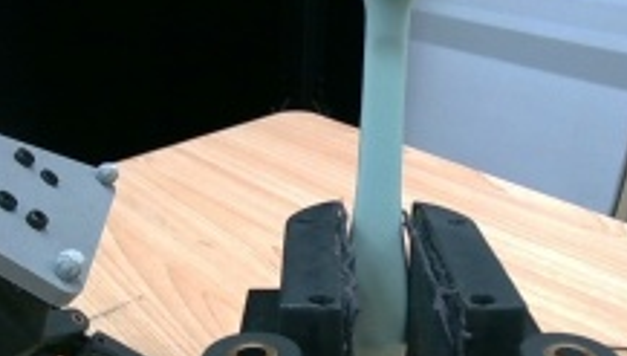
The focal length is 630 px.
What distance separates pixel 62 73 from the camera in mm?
1364

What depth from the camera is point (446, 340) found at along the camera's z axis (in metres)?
0.078

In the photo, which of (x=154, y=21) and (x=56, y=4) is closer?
(x=56, y=4)

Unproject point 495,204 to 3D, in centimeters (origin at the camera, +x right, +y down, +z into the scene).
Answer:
(12.1, 1.8, 41.4)

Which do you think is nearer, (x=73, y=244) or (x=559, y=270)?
(x=73, y=244)

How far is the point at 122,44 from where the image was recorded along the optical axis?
143.8 centimetres

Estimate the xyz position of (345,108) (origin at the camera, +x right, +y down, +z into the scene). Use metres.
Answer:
(0.086, -0.182, 1.688)

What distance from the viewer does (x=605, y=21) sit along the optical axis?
1.338 m

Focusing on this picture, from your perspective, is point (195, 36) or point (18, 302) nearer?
point (18, 302)

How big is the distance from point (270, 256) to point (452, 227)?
0.823 ft

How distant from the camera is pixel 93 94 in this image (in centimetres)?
143.2

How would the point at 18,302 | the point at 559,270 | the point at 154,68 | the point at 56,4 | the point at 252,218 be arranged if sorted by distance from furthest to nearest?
the point at 154,68, the point at 56,4, the point at 252,218, the point at 559,270, the point at 18,302

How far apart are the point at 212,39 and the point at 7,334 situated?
1.540 metres

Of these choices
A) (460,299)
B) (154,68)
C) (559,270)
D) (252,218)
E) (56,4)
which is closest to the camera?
(460,299)

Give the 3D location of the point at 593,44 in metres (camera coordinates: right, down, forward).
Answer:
(0.608, -0.287, 1.366)

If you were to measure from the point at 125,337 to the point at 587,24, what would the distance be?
133.7cm

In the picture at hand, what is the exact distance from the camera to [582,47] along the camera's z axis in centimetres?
138.3

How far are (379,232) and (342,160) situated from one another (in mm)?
367

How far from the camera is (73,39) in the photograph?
1.353 meters

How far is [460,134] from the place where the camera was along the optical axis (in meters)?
1.641

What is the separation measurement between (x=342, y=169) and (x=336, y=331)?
0.380 m

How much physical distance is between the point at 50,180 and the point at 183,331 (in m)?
0.155

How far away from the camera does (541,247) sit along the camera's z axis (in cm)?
36.4
